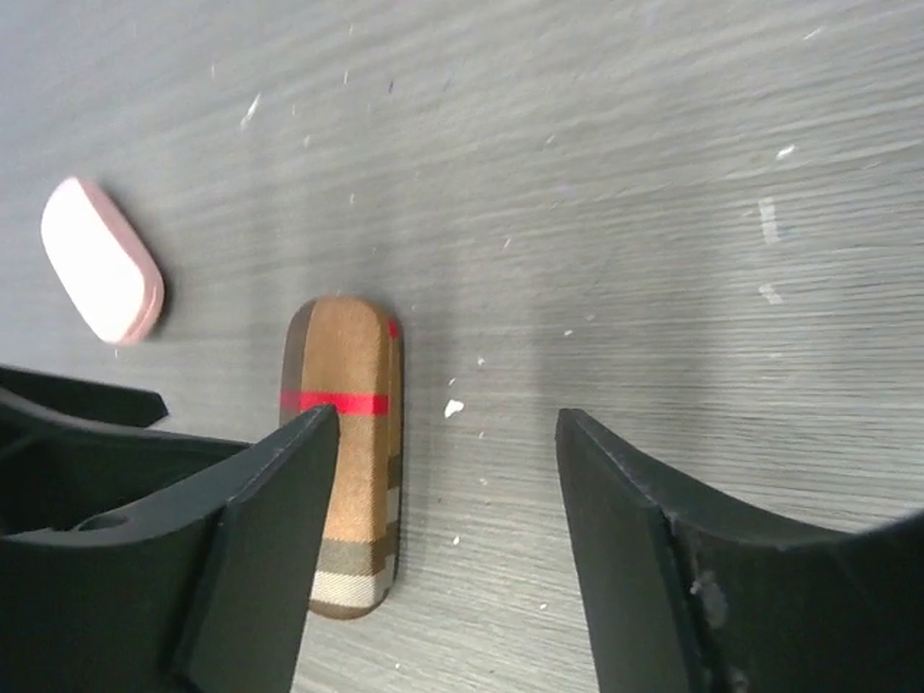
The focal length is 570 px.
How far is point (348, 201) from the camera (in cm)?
31.3
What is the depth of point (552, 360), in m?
0.246
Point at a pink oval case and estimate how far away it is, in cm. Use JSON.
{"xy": [104, 266], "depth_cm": 39.1}
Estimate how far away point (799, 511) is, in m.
0.195
